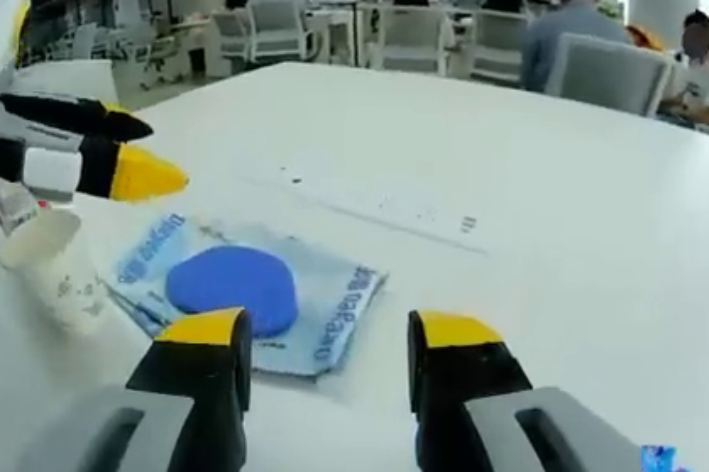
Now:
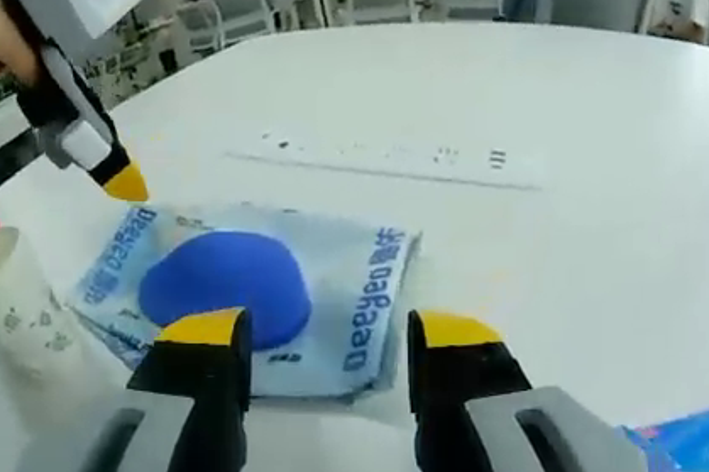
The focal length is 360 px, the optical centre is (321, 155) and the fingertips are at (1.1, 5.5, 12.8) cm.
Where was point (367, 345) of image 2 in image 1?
[332, 345]
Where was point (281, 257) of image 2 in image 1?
[281, 273]
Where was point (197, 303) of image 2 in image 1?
[213, 297]
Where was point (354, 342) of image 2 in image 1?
[323, 341]
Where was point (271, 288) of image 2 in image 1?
[270, 294]
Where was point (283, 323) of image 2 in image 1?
[275, 321]
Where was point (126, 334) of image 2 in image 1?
[151, 310]
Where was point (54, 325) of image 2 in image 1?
[94, 295]
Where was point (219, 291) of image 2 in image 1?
[229, 291]
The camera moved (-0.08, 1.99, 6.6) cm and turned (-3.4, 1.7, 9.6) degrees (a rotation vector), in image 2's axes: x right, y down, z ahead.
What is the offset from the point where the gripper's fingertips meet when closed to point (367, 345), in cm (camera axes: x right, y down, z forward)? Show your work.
In image 1: (332, 345)
Lens distortion: too large to triangulate
Estimated depth ≈ 13.9 cm
Right of the camera ≈ 2.0 cm
Down from the camera ≈ 8.2 cm
From the fingertips = (right, down, depth) − fingertips = (2.0, 8.2, 13.9) − (1.1, 5.5, 12.8) = (0.9, 2.7, 1.1) cm
Between the fingers? no
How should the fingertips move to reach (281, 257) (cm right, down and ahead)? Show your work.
In image 1: (281, 273)
Lens distortion: small
With the camera's turn undone = (281, 273) rotated by (3.4, -1.7, -9.6) degrees = (289, 256)
Shift in x = 289 − 281 = 8 px, too small to triangulate
Estimated depth ≈ 19.7 cm
Right of the camera ≈ -2.3 cm
Down from the camera ≈ 5.8 cm
From the fingertips = (right, down, depth) − fingertips = (-2.3, 5.8, 19.7) − (1.1, 5.5, 12.8) = (-3.4, 0.3, 6.9) cm
Between the fingers? no
